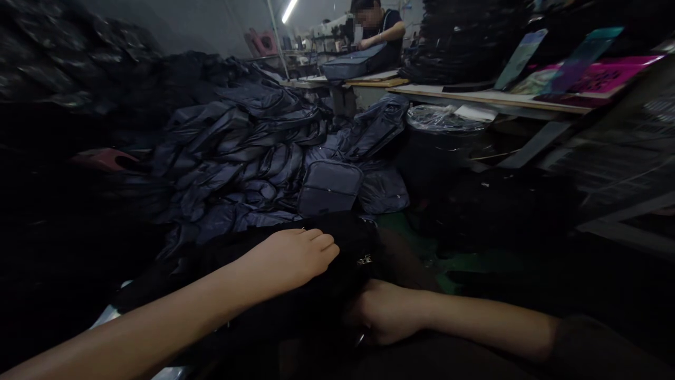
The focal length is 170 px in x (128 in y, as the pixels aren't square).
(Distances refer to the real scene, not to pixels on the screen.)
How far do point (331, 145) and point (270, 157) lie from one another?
1.471 ft

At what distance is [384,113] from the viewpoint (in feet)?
2.570

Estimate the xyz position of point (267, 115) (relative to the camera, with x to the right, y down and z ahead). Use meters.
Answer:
(-0.499, -0.679, 1.113)

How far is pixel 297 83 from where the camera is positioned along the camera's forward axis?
4.806 ft

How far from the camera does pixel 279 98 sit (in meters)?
1.105

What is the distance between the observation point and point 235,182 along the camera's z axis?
45.56 inches

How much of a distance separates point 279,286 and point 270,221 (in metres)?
0.874

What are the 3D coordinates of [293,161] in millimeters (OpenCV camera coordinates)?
(-332, -276, 1139)

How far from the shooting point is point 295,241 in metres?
0.180

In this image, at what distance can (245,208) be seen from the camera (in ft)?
3.416

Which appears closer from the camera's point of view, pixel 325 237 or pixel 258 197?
pixel 325 237

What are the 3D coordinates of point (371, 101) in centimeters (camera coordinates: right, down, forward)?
(19.0, -77.4, 107.6)

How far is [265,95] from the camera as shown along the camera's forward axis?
1.117 m

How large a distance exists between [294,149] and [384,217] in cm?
87.8

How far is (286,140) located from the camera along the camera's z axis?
1.190 m

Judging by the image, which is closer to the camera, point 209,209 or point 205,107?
point 205,107

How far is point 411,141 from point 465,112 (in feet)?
0.905

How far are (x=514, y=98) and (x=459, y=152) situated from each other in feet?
0.914

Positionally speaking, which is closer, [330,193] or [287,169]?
[330,193]

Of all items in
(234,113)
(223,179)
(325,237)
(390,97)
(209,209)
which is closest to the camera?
(325,237)

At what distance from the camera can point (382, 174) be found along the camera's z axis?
1113 mm

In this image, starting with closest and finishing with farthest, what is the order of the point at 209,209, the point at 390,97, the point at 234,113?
the point at 390,97 < the point at 234,113 < the point at 209,209

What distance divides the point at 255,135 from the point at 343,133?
59.2 centimetres
